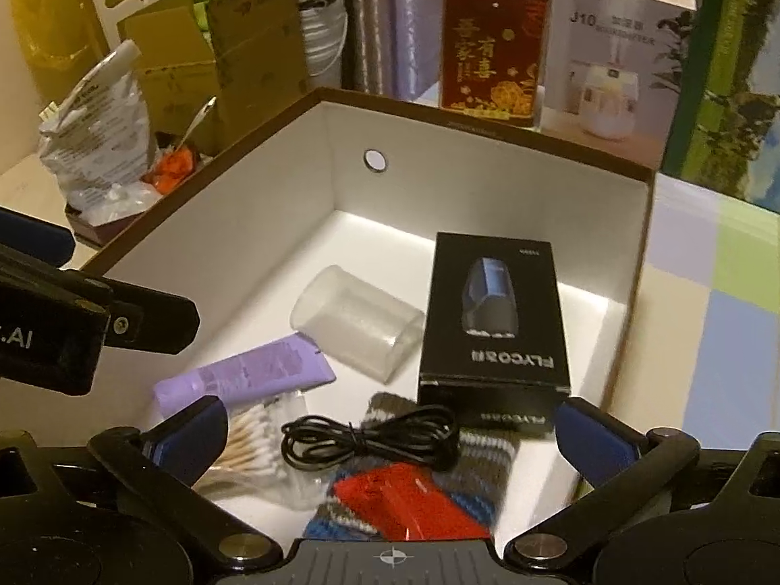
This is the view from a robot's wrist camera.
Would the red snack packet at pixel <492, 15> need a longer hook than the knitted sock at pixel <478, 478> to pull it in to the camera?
yes
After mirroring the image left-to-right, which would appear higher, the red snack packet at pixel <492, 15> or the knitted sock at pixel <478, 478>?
the red snack packet
